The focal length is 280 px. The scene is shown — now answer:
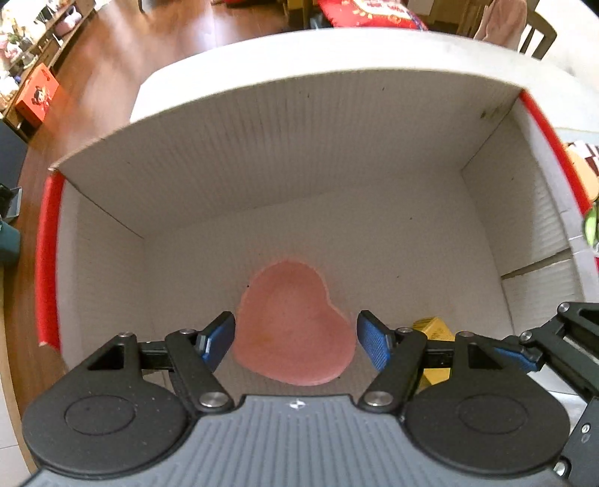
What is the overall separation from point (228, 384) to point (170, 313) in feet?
0.214

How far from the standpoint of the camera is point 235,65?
25.8cm

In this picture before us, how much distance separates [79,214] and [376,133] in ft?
0.579

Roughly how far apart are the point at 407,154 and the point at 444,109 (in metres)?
0.047

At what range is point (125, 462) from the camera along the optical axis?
34mm

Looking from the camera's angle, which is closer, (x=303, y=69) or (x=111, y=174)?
(x=111, y=174)

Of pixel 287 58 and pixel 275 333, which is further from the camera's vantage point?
pixel 287 58

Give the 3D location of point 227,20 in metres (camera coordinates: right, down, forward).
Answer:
(-0.496, -1.637, 1.456)

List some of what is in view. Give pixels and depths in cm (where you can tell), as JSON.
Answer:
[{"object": "pink heart-shaped dish", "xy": [294, 324], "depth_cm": 15.8}, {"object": "white table", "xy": [562, 75]}, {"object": "white cardboard box", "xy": [285, 150], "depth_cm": 15.1}, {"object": "orange carton", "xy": [37, 94]}]

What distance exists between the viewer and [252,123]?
12.7 cm

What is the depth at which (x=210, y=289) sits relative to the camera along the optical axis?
0.188m

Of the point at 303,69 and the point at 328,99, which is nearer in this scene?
the point at 328,99

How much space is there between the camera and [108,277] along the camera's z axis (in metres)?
0.138

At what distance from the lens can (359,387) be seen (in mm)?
167

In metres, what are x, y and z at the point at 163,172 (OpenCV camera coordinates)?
(-0.074, -0.043, 0.139)

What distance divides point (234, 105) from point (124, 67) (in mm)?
2084

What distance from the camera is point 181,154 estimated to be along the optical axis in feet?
0.431

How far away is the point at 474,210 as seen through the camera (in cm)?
20.1
